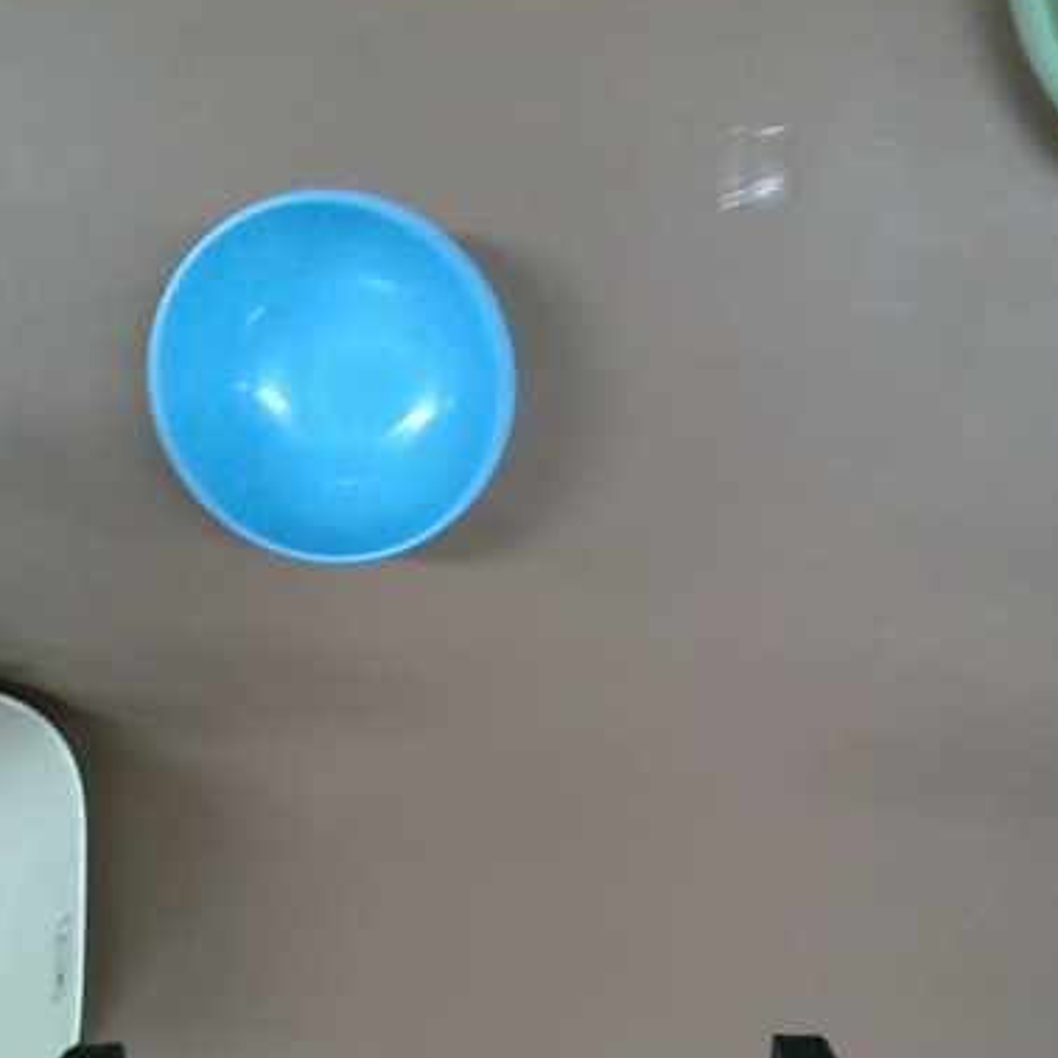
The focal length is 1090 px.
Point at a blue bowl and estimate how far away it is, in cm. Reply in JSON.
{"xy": [331, 356], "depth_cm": 44.6}
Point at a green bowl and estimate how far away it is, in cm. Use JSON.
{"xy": [1053, 62], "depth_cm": 39.5}
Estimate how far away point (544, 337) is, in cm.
45.0
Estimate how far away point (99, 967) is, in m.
0.540
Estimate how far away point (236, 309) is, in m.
0.420
